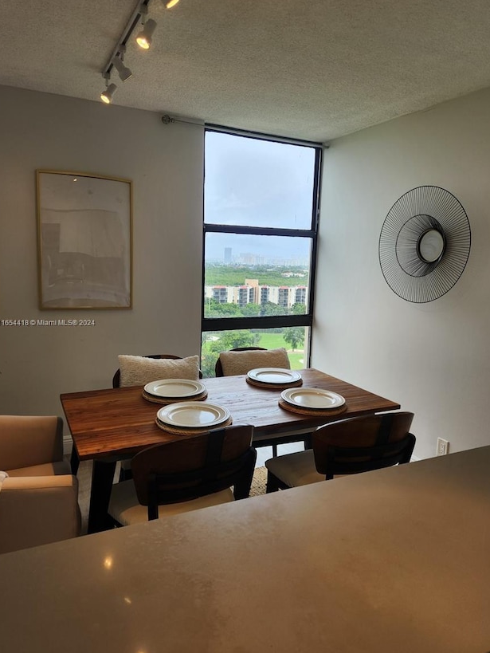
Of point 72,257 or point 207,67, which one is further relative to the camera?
point 72,257

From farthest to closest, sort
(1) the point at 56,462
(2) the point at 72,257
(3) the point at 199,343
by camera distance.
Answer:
(3) the point at 199,343 → (2) the point at 72,257 → (1) the point at 56,462

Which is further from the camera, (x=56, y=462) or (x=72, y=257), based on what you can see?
(x=72, y=257)

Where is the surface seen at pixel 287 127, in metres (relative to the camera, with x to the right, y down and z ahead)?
(0.34, -1.62, 3.56)

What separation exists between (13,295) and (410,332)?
2848 mm

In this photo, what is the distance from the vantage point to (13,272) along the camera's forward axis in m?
3.04

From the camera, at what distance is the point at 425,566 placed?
59 cm

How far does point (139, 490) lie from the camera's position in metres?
1.54

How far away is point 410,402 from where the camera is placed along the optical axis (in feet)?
10.6

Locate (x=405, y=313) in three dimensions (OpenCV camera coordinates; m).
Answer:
(1.19, -0.10, 3.27)

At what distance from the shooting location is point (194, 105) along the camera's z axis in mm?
3128

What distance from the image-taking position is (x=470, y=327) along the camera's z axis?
2789mm

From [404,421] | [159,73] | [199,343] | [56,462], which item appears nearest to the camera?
[404,421]

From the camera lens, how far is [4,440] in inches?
82.5

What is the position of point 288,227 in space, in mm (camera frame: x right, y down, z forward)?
(411, -928, 4113)

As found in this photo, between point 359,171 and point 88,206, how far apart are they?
86.0 inches

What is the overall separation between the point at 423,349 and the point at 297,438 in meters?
1.37

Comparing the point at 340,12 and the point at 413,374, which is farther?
the point at 413,374

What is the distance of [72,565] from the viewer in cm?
57

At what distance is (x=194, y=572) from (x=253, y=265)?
3.56 m

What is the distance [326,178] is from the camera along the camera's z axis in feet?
13.3

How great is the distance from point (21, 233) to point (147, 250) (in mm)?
878

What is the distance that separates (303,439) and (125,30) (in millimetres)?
2242
